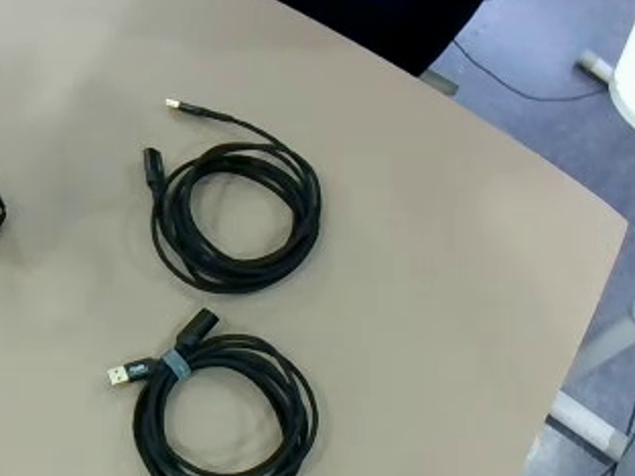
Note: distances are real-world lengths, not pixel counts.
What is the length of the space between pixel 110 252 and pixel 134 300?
0.045 metres

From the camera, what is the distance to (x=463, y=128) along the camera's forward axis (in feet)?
2.180

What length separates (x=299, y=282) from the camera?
1.852 feet

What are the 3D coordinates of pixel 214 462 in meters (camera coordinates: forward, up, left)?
(0.491, -0.156, 0.071)

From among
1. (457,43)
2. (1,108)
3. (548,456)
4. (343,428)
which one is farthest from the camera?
(457,43)

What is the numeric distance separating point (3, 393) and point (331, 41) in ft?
1.418

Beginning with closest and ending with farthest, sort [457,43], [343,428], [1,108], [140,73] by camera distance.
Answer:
[343,428] < [1,108] < [140,73] < [457,43]

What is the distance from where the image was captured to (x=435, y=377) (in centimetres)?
55.0

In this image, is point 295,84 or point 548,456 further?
point 548,456

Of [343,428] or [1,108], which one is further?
[1,108]

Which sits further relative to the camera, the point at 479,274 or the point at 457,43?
the point at 457,43

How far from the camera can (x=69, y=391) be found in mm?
493

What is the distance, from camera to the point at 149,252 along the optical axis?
0.553 meters

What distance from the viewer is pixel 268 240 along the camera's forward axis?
57.6 centimetres

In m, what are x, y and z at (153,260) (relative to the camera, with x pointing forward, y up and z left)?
(0.550, -0.016, 0.125)

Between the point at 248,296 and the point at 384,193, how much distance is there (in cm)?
15.0

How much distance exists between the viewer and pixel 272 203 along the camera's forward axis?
592 mm

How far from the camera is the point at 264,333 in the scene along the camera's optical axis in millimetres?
541

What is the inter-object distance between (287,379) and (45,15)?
41.5 cm

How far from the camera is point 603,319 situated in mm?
1671

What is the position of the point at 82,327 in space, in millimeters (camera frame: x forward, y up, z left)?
(517, -64, 172)

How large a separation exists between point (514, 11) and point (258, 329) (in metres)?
1.832

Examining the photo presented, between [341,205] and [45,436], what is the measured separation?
29.6 cm
